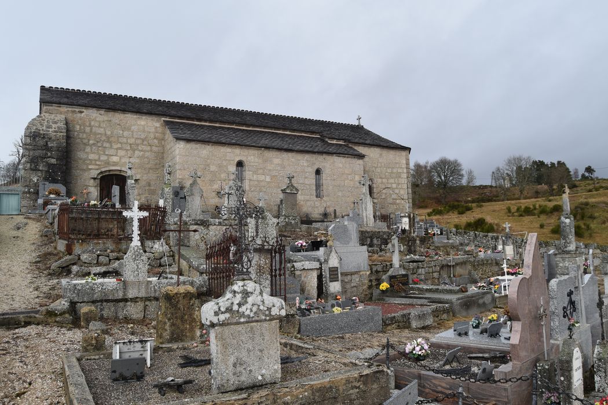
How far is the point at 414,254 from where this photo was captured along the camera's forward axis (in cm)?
1869

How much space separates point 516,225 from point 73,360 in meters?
36.4

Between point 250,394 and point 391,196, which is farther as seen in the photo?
point 391,196

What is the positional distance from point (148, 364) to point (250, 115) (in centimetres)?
2388

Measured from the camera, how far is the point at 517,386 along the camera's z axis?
16.9ft

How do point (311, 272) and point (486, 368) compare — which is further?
point (311, 272)

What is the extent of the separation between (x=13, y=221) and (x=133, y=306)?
37.9 ft

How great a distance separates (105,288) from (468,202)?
159 feet

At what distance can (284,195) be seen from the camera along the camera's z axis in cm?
1927

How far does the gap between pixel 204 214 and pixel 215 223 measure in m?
3.41

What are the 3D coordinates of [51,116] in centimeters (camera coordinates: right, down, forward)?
(-1174, -402, 2012)

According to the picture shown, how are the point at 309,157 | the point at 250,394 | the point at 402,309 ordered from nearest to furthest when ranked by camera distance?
the point at 250,394
the point at 402,309
the point at 309,157

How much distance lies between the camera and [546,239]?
102 ft

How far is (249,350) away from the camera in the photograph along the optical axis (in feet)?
12.9

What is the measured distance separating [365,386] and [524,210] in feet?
127

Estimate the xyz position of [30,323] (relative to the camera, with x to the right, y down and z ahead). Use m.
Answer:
(-4.40, 1.94, 6.97)

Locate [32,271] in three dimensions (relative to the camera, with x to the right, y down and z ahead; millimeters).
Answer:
(-6809, 1722, 10875)

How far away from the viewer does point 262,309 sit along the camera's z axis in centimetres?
402

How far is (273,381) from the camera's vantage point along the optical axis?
3982 mm

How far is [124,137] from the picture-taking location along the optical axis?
22156 mm

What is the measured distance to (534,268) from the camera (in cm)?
589

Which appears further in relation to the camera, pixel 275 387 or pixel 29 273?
pixel 29 273

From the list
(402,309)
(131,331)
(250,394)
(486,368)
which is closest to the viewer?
(250,394)
